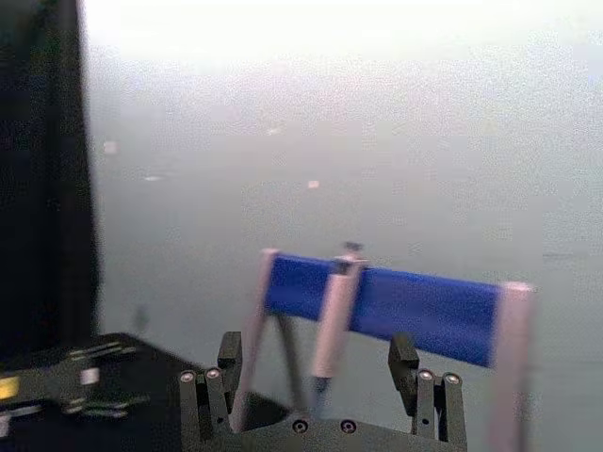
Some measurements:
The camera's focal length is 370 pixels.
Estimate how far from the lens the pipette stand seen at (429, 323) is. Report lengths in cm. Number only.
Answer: 33.4
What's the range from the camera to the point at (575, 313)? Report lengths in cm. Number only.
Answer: 36.6
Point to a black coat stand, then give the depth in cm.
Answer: Not in this picture
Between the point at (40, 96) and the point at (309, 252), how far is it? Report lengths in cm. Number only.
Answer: 80.6
